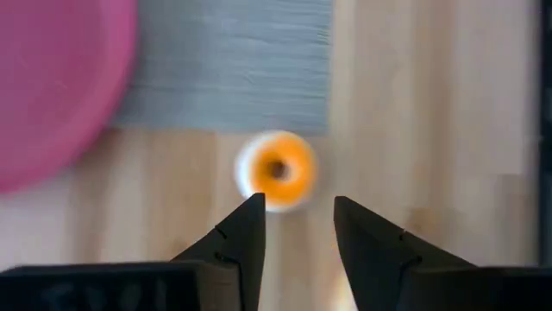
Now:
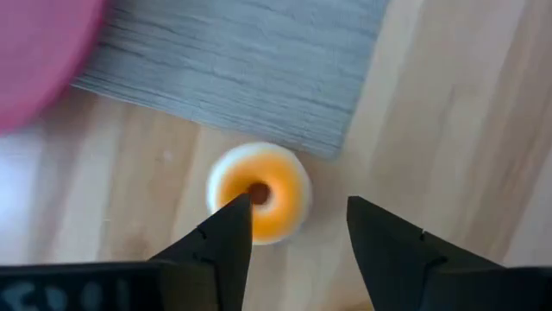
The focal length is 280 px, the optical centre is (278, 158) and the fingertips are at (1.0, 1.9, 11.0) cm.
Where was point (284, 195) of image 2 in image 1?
[300, 165]
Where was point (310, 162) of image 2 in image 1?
[311, 139]
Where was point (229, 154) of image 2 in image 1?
[250, 144]
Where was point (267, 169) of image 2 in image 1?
[284, 148]
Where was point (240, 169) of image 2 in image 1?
[263, 152]
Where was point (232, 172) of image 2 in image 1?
[258, 156]
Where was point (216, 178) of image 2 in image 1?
[246, 164]
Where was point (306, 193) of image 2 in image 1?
[315, 163]
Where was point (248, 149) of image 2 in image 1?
[265, 135]
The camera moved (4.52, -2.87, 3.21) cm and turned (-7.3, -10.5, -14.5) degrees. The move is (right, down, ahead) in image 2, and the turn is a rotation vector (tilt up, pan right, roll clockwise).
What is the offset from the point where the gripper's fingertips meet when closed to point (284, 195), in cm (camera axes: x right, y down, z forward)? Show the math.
Match in image 1: (300, 165)
Lens distortion: small
Without the rotation = (300, 165) rotated by (7.3, 10.5, 14.5) degrees = (355, 141)
Parallax in x = 355 − 284 = 71 px
Pixels from centre = 355 − 278 = 77 px
Depth = (focal length × move right − pixels from centre × move ahead) ÷ parallax = (280 × 4.52 − 77 × 3.21) ÷ 71 = (1265.6 − 247.17) ÷ 71 = 1018.43 ÷ 71 = 14.3 cm
Right of the camera = (x − centre x) × depth ÷ focal length = (284 − 278) × 14.3 ÷ 280 = 0.3 cm
Down from the camera = (y − centre y) × depth ÷ focal length = (195 − 158) × 14.3 ÷ 280 = 1.9 cm
Offset = (right, down, depth) − fingertips = (0.3, 1.9, 14.3) − (1.0, 1.9, 11.0) = (-0.7, 0.0, 3.3) cm
Between the fingers? no
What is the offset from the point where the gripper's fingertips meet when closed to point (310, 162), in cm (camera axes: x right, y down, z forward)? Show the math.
Match in image 1: (311, 139)
Lens distortion: small
Without the rotation = (311, 139) rotated by (7.3, 10.5, 14.5) degrees = (374, 118)
Parallax in x = 374 − 310 = 64 px
Pixels from centre = 374 − 278 = 96 px
Depth = (focal length × move right − pixels from centre × move ahead) ÷ parallax = (280 × 4.52 − 96 × 3.21) ÷ 64 = (1265.6 − 308.16) ÷ 64 = 957.44 ÷ 64 = 15.0 cm
Right of the camera = (x − centre x) × depth ÷ focal length = (310 − 278) × 15.0 ÷ 280 = 1.7 cm
Down from the camera = (y − centre y) × depth ÷ focal length = (162 − 158) × 15.0 ÷ 280 = 0.2 cm
Offset = (right, down, depth) − fingertips = (1.7, 0.2, 15.0) − (1.0, 1.9, 11.0) = (0.7, -1.7, 4.0) cm
Between the fingers? no
